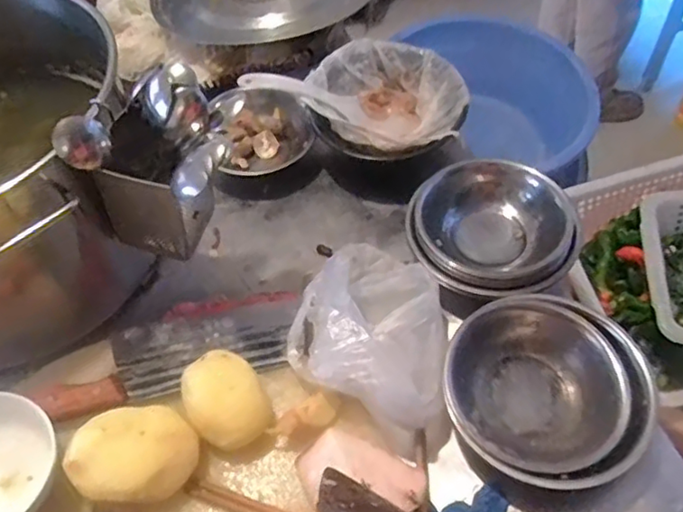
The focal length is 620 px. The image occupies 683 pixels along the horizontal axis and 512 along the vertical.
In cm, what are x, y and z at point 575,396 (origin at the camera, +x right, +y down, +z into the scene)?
(20.6, 12.4, 54.1)

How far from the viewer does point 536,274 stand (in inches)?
23.79

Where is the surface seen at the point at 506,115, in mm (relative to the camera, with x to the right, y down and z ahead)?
(351, -299, 1309)

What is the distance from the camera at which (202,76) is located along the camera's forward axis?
0.84 metres

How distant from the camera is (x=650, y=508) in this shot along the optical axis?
1.628 feet

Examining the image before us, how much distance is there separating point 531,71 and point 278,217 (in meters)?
0.76

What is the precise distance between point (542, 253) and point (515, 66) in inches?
30.07

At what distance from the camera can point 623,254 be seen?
2.645 ft

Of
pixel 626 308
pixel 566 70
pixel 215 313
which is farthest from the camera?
pixel 566 70

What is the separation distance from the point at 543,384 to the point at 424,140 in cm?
29.5

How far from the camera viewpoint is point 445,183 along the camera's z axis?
2.034ft

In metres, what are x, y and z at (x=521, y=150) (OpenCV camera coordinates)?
(0.376, -0.219, 1.281)

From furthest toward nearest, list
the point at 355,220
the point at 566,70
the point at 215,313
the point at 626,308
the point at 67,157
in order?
the point at 566,70 > the point at 626,308 > the point at 355,220 > the point at 215,313 > the point at 67,157

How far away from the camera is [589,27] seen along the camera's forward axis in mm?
1585

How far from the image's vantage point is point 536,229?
0.62 meters

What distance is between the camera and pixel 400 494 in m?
0.45

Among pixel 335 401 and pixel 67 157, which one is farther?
pixel 335 401

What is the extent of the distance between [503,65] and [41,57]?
35.61 inches

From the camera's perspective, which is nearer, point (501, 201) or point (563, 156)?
point (501, 201)

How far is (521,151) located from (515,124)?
5.8 centimetres

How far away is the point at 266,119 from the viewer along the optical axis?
76.3cm

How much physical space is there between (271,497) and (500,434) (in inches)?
7.85

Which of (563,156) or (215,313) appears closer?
(215,313)
